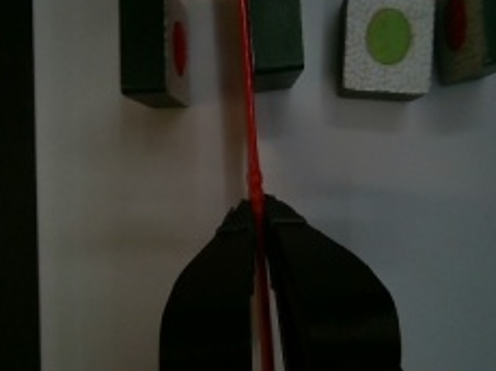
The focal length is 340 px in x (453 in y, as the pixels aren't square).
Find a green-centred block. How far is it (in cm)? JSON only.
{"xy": [391, 35], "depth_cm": 12.6}
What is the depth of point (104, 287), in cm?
15.9
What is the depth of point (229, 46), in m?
0.150
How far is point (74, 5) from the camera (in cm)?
15.6
